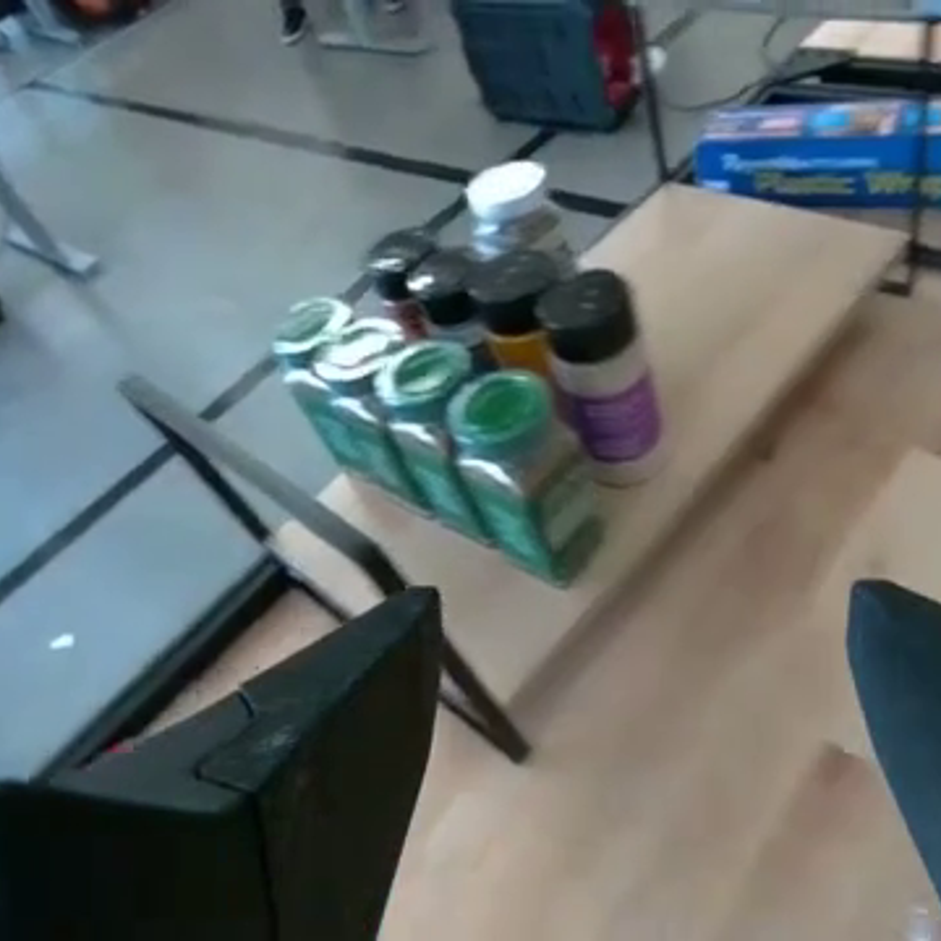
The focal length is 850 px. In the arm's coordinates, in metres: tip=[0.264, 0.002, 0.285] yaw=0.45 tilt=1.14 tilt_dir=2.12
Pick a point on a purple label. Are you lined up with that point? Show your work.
Purple label: pixel (618, 419)
Going straight down, the gripper lands: below the picture
Offset right in the picture ≈ -0.023 m
Offset up in the picture ≈ 0.254 m
Picture right, in the arm's axes = (cos(yaw), sin(yaw)) = (cos(0.45), sin(0.45)) = (0.900, 0.435)
Picture up, in the arm's axes = (-sin(yaw), cos(yaw)) = (-0.435, 0.900)
Move = offset right × picture right + offset up × picture up = -0.023 × (0.900, 0.435) + 0.254 × (-0.435, 0.900) = (-0.131, 0.219) m
New position = tip + move = (0.264, 0.002) + (-0.131, 0.219) = (0.133, 0.221) m
Distance to move = √((-0.131)² + 0.219²) = 0.255 m
Lined up (within 0.02 m)? 0.255 ≥ 0.02, so no
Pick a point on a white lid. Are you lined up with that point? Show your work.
White lid: pixel (508, 186)
Going straight down, the gripper lands: below the picture
Offset right in the picture ≈ -0.069 m
Offset up in the picture ≈ 0.402 m
Picture right, in the arm's axes = (cos(yaw), sin(yaw)) = (cos(0.45), sin(0.45)) = (0.900, 0.435)
Picture up, in the arm's axes = (-sin(yaw), cos(yaw)) = (-0.435, 0.900)
Move = offset right × picture right + offset up × picture up = -0.069 × (0.900, 0.435) + 0.402 × (-0.435, 0.900) = (-0.237, 0.332) m
New position = tip + move = (0.264, 0.002) + (-0.237, 0.332) = (0.027, 0.334) m
Distance to move = √((-0.237)² + 0.332²) = 0.408 m
Lined up (within 0.02 m)? 0.408 ≥ 0.02, so no
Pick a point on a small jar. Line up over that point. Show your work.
Small jar: pixel (599, 367)
Going straight down, the gripper lands: below the picture
Offset right in the picture ≈ -0.025 m
Offset up in the picture ≈ 0.253 m
Picture right, in the arm's axes = (cos(yaw), sin(yaw)) = (cos(0.45), sin(0.45)) = (0.900, 0.435)
Picture up, in the arm's axes = (-sin(yaw), cos(yaw)) = (-0.435, 0.900)
Move = offset right × picture right + offset up × picture up = -0.025 × (0.900, 0.435) + 0.253 × (-0.435, 0.900) = (-0.133, 0.217) m
New position = tip + move = (0.264, 0.002) + (-0.133, 0.217) = (0.131, 0.219) m
Distance to move = √((-0.133)² + 0.217²) = 0.255 m
Already lined up (within 0.02 m)? 0.255 ≥ 0.02, so no
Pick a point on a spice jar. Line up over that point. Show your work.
Spice jar: pixel (526, 474)
Going straight down, the gripper lands: below the picture
Offset right in the picture ≈ -0.061 m
Offset up in the picture ≈ 0.196 m
Picture right, in the arm's axes = (cos(yaw), sin(yaw)) = (cos(0.45), sin(0.45)) = (0.900, 0.435)
Picture up, in the arm's axes = (-sin(yaw), cos(yaw)) = (-0.435, 0.900)
Move = offset right × picture right + offset up × picture up = -0.061 × (0.900, 0.435) + 0.196 × (-0.435, 0.900) = (-0.140, 0.150) m
New position = tip + move = (0.264, 0.002) + (-0.140, 0.150) = (0.124, 0.152) m
Distance to move = √((-0.140)² + 0.150²) = 0.205 m
Already lined up (within 0.02 m)? 0.205 ≥ 0.02, so no
